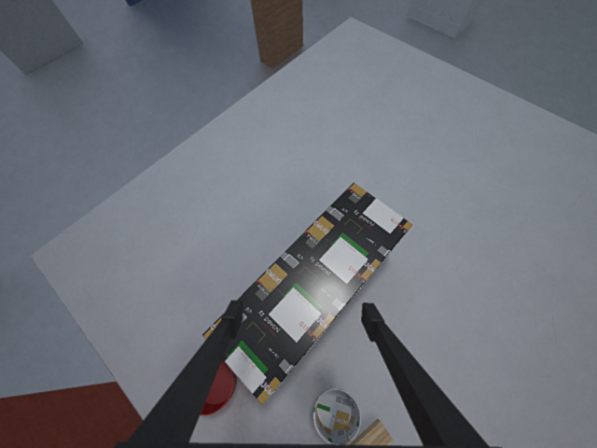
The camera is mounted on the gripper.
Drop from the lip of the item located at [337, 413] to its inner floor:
1.3 inches
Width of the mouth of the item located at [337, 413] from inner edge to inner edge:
1.7 inches
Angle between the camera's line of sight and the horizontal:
65 degrees
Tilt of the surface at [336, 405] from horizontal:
0 degrees
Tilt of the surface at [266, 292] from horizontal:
0 degrees
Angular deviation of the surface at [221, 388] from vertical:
90 degrees
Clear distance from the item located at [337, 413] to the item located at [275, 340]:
1.4 inches
